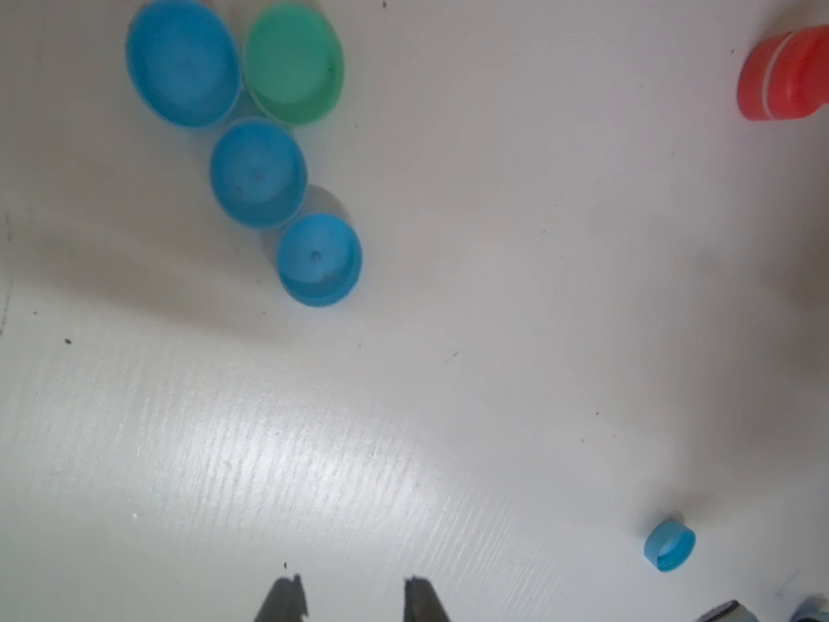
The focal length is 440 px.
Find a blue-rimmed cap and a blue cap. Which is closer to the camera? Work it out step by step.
Blue-rimmed cap: at (671, 541), depth ~ 22.6 cm
Blue cap: at (178, 48), depth ~ 10.7 cm
Compare the depths: 10.7 < 22.6
Closer to the camera: blue cap
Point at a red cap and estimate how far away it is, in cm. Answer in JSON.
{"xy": [810, 67], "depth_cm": 14.4}
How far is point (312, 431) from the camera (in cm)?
15.5
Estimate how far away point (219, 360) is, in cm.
13.8
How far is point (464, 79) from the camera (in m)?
0.132
